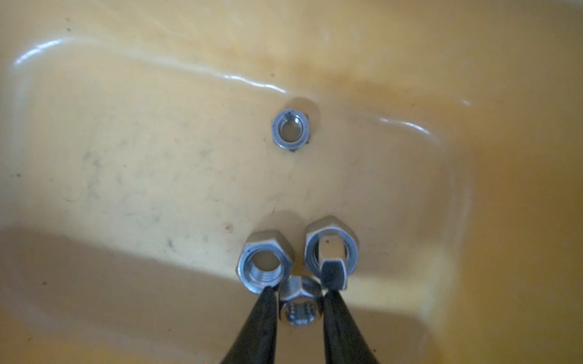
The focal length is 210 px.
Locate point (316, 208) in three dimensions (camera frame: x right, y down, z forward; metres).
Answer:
(0.012, 0.011, 0.101)

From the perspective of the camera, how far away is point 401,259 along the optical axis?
0.104 metres

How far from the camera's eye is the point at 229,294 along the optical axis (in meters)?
0.108

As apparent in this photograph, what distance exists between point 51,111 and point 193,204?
75 millimetres

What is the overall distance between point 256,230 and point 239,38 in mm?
81

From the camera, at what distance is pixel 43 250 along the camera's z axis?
0.109 meters

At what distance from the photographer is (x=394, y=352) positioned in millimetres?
110

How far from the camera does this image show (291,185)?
0.328ft

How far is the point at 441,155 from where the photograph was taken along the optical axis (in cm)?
9.8

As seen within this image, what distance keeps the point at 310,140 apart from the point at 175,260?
8.5 cm

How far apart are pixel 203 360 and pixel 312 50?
5.97 inches

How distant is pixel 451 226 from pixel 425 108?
2.14 inches

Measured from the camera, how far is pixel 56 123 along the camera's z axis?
0.331 ft

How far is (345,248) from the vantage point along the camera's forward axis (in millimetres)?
95

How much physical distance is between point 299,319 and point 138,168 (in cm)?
9.6

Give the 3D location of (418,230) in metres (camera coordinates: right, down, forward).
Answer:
(0.061, 0.022, 0.102)

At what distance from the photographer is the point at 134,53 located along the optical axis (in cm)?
9.6

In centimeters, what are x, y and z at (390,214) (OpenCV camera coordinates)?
(4.7, 1.4, 10.1)
